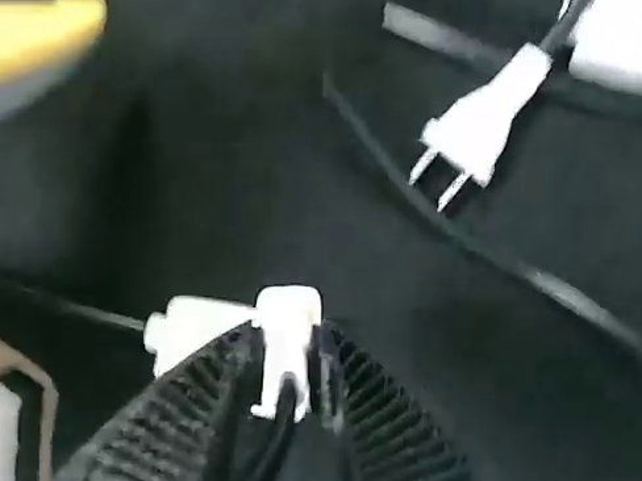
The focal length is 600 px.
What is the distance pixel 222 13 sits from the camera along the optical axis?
212 mm

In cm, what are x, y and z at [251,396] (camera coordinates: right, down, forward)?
(-1.4, 3.1, 11.8)

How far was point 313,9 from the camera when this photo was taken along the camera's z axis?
0.206 metres

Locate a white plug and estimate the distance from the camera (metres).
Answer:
[287,312], 0.133 metres

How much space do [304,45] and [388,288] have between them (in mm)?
88

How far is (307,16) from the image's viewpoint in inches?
8.12

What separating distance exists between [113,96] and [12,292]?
0.266ft

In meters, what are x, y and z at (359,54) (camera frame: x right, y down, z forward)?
(0.013, -0.062, 0.202)

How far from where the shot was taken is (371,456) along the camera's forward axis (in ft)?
0.299

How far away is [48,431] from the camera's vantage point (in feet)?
0.703

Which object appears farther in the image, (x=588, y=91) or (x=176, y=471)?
(x=588, y=91)

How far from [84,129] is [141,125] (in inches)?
0.87

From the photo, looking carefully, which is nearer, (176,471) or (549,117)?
(176,471)

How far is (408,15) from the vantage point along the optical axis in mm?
200

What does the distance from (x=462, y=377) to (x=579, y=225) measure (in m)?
0.060

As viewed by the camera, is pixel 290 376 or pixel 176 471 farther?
pixel 290 376

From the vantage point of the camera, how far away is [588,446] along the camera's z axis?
0.184 m

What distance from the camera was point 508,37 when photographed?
19.4 cm

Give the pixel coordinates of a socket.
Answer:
(190, 329)
